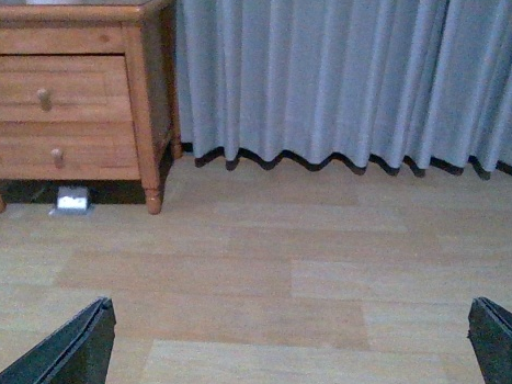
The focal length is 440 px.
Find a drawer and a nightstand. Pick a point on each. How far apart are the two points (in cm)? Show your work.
Drawer: at (8, 87), depth ≈ 94.8 cm
Nightstand: at (59, 87), depth ≈ 94.7 cm
Gap across the image ≈ 11.4 cm
Depth gap = 94.8 - 94.7 = 0.1 cm
Straight-line distance = √(gap across the image² + depth gap²) = √(11.4² + 0.1²) = 11.4 cm
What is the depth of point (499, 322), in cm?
8.9
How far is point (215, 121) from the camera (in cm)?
130.4
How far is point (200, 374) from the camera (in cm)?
73.4
